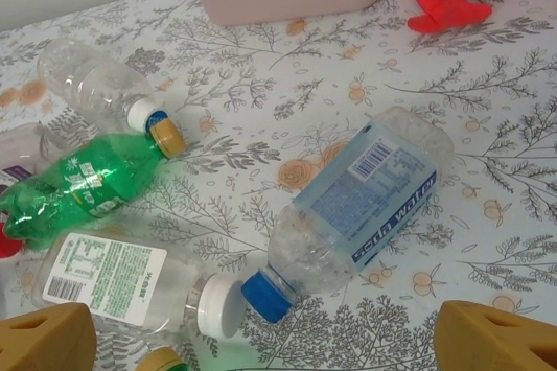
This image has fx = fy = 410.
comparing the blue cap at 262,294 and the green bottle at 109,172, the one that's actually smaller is the blue cap.
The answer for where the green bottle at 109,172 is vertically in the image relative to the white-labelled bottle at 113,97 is down.
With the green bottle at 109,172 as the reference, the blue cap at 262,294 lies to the right in the picture.
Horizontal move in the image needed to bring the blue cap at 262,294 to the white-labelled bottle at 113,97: left.
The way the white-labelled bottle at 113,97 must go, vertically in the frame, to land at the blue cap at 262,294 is down.
